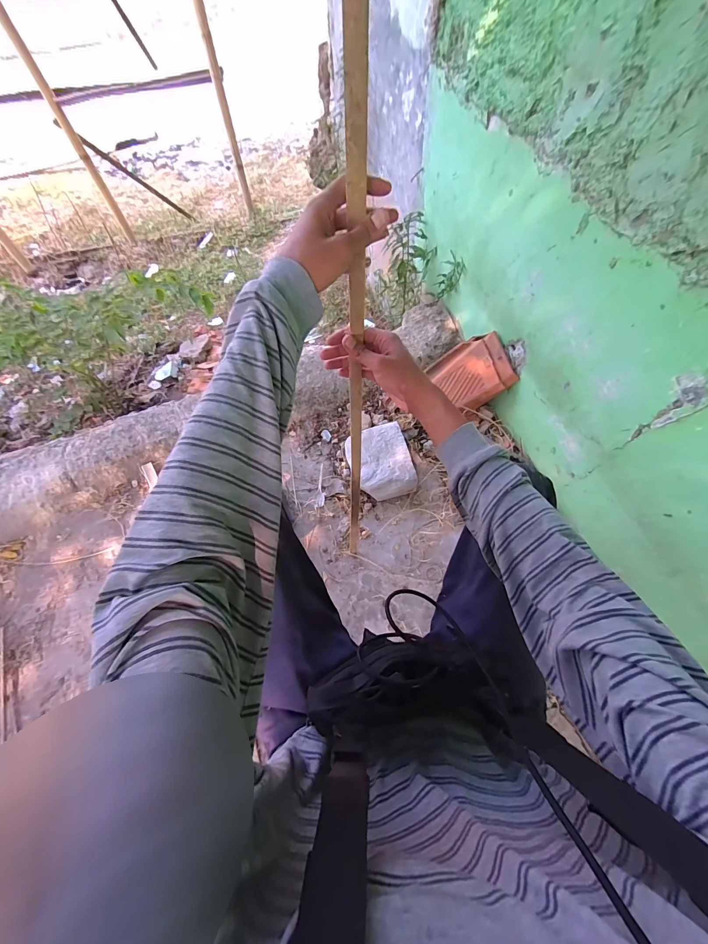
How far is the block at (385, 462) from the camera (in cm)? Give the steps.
Edges: (387, 422), (387, 500)
Actual size ~ 25.6 cm
Size in the image = 500 - 422 = 78 px
Focal length ~ 340 px
Depth = focal length * actual size / size in the image = 340 * 25.6 / 78 = 111.6 cm
